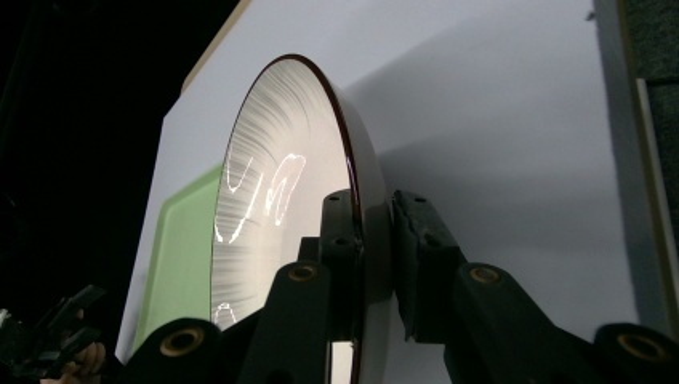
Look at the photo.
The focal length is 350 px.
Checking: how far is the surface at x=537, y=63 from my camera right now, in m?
approximately 0.134 m

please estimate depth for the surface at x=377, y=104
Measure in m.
approximately 0.204 m

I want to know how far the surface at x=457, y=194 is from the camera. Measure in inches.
approximately 6.0 in

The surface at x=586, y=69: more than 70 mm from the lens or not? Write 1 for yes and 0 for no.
1

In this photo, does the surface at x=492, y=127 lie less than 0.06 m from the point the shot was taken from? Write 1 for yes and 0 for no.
0

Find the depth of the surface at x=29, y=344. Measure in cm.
approximately 49.3 cm

